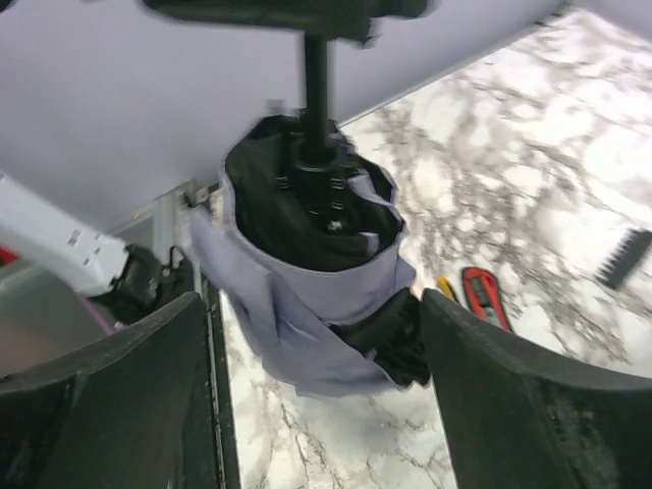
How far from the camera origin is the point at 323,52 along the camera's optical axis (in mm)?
120

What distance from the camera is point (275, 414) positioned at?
470 mm

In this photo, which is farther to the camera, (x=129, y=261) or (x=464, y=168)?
(x=464, y=168)

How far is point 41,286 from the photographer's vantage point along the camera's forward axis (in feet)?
2.56

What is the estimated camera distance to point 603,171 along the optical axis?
0.48 m

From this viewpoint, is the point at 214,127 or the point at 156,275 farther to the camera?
the point at 214,127

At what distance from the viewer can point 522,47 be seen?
64.7 cm

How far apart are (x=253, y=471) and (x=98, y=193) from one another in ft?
1.91

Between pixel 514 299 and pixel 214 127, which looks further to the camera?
pixel 214 127

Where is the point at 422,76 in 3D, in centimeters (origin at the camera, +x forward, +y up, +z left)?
(73.3, 31.2, -17.2)

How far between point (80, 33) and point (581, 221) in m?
0.69

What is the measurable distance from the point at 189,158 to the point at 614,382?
0.77 m

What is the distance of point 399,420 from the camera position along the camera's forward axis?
41.7 cm

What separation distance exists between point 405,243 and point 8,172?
0.67 meters

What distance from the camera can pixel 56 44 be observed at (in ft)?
1.80

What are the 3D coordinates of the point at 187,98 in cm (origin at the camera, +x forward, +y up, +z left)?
(65.5, 24.4, 23.2)

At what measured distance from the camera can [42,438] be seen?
0.06 m

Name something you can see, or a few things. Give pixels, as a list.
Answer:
- umbrella (336, 290)
